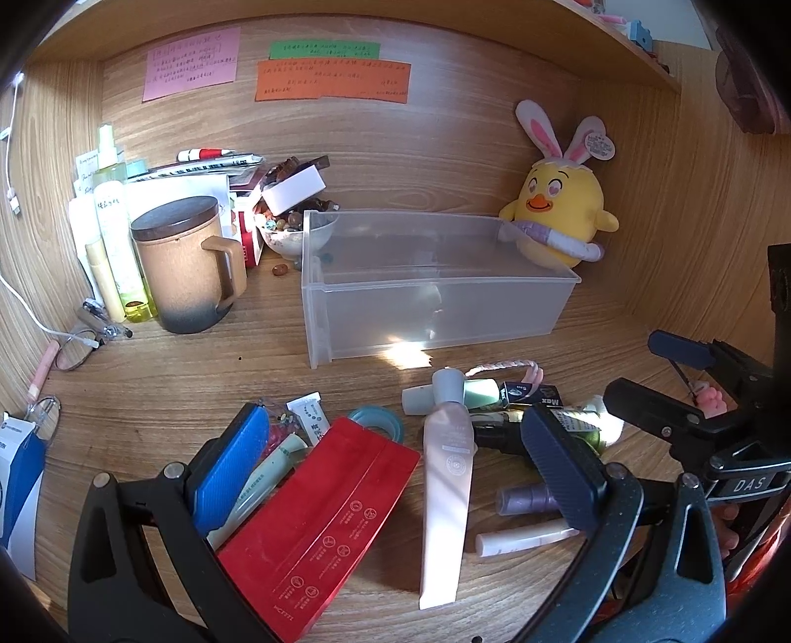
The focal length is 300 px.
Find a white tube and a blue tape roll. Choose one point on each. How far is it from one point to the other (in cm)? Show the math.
White tube: pixel (548, 532), depth ≈ 12.8 cm
Blue tape roll: pixel (366, 416), depth ≈ 19.2 cm
Gap across the image ≈ 12.4 cm
Depth gap = 19.2 - 12.8 = 6.4 cm
Total distance = sqrt(gap across the image^2 + depth gap^2) = sqrt(12.4^2 + 6.4^2) = 14.0 cm
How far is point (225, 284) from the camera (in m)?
0.253
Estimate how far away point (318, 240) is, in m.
0.339
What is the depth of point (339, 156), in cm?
37.9
